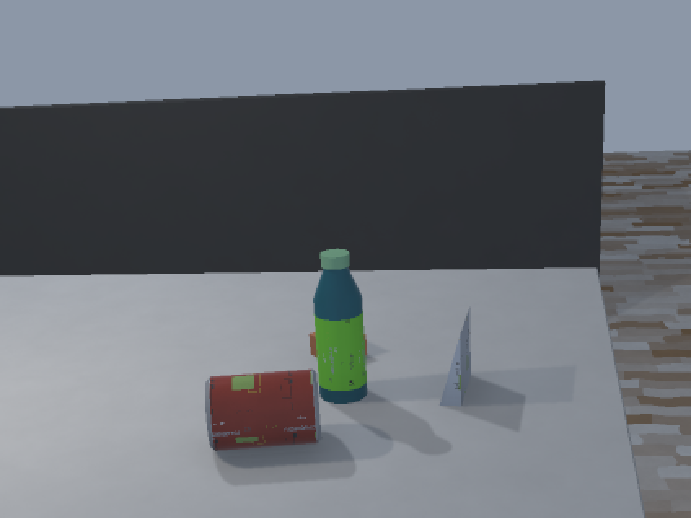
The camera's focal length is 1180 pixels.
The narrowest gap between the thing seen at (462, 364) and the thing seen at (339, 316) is 81 mm.
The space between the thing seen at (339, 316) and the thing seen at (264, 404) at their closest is 49 mm.
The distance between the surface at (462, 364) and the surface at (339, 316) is 136 mm.
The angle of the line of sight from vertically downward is 72°.
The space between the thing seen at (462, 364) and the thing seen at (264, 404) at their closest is 132 mm.
